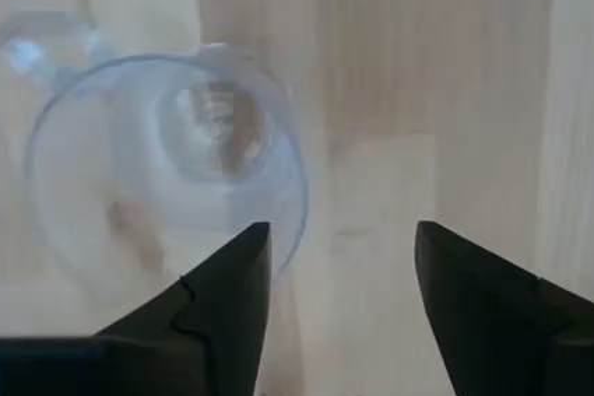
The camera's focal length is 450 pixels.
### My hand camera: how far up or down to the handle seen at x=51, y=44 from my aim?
Jog 4.0 cm up.

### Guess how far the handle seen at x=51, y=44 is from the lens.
It's 18.2 cm away.

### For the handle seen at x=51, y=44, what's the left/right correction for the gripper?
Should be 11.3 cm left.

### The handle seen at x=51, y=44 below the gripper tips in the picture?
No.

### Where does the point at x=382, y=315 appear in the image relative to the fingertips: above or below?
In the image, the point at x=382, y=315 is below the fingertips.

